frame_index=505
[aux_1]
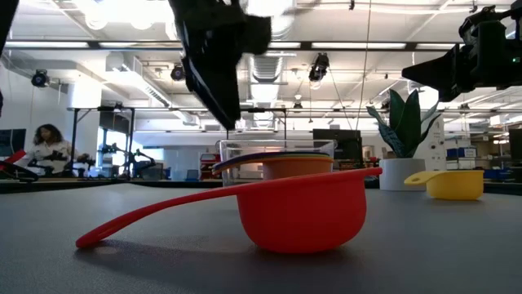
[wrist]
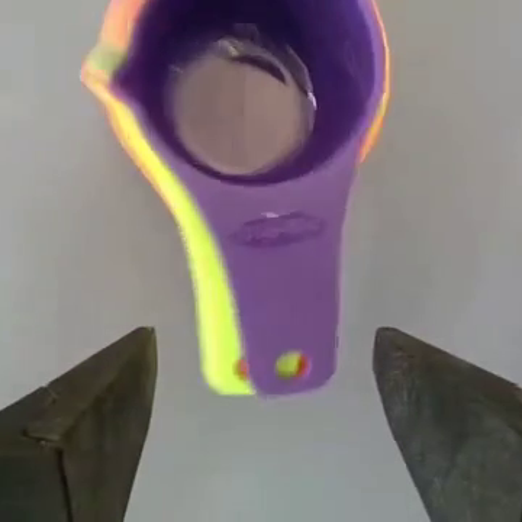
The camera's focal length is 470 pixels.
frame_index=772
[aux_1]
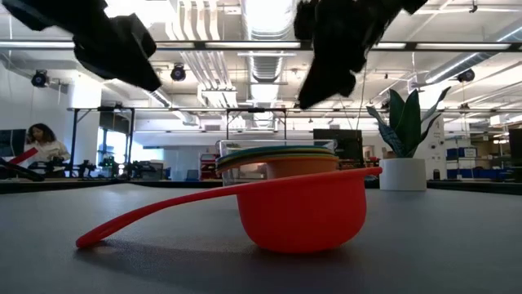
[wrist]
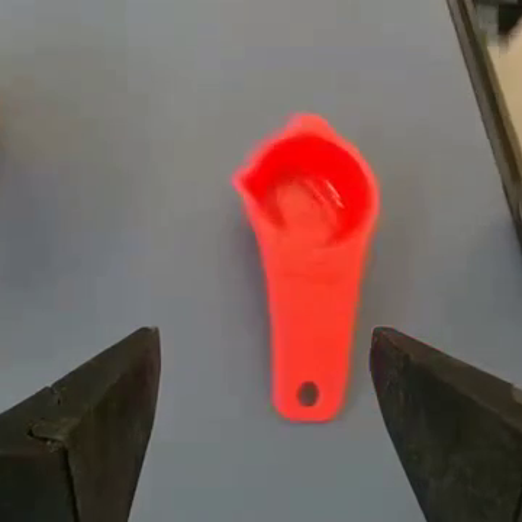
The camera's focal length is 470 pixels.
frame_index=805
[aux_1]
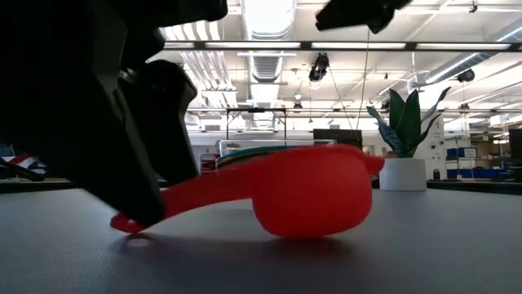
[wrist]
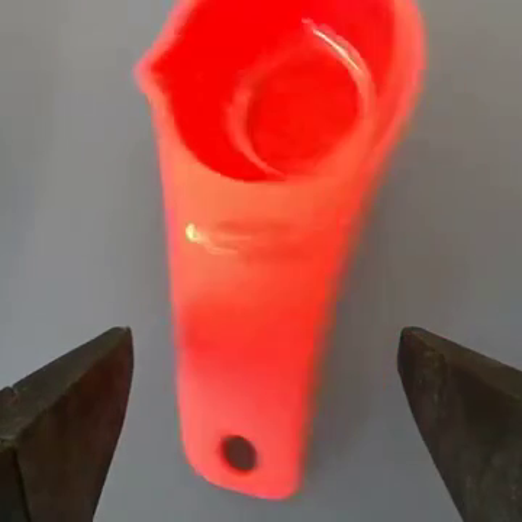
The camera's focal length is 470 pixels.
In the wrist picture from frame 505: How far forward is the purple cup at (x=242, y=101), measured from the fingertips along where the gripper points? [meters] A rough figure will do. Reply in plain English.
Measured along the approach axis, the fingertips are short of the purple cup at (x=242, y=101) by 0.11 meters.
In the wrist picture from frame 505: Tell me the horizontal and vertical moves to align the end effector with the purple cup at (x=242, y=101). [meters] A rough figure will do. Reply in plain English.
The in-plane displacement between the gripper axis and the purple cup at (x=242, y=101) amounts to 0.00 meters to the left and 0.05 meters up.
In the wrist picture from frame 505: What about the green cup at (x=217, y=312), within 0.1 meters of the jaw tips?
Yep
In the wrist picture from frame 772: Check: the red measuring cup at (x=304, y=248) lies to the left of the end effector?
Nope
